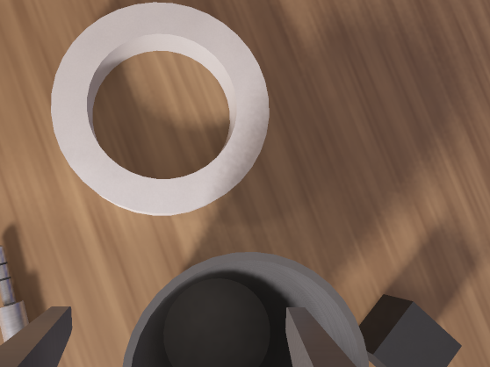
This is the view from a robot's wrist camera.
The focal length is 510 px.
| Vertical direction from the gripper axis to the cube at <407, 341> in wrist view | Down. |
| lateral correction for the roll of tape at <149, 36> | Left. |
| distance from fingertips to the cup at <234, 323> | 4.7 inches. |
| the plug at <11, 308> forward separation from fingertips along the gripper's axis | 3.4 inches. |
| side offset from the jaws to the plug at <11, 308> | 3.5 inches left. |
